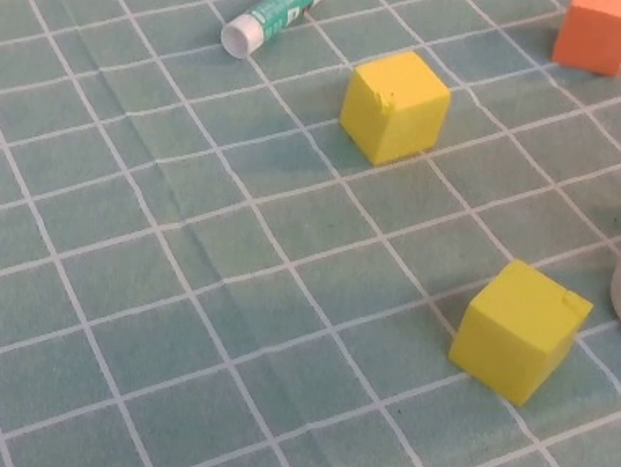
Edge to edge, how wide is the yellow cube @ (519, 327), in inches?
approx. 1.6 inches
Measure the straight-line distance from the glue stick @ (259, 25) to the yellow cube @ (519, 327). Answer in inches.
approx. 9.2 inches
